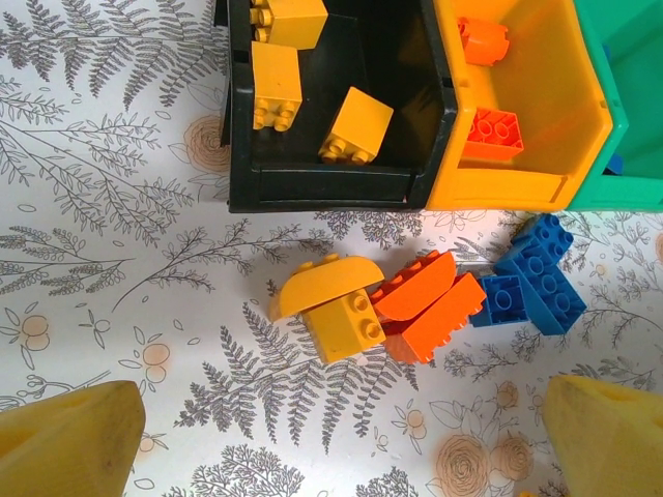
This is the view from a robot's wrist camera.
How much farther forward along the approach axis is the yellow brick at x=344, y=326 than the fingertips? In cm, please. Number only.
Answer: 11.1
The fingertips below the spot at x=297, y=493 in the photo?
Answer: no
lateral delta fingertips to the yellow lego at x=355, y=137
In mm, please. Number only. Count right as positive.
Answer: +10
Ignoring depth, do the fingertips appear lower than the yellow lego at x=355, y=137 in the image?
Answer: yes
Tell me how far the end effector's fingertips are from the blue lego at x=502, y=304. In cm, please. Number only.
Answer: 20.8
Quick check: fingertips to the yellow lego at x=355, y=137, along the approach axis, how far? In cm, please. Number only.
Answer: 18.2
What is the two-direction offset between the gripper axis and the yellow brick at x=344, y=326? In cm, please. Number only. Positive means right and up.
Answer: (+0.3, -6.3)
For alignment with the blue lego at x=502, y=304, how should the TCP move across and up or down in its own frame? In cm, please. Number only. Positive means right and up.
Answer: (+11.0, -8.0)
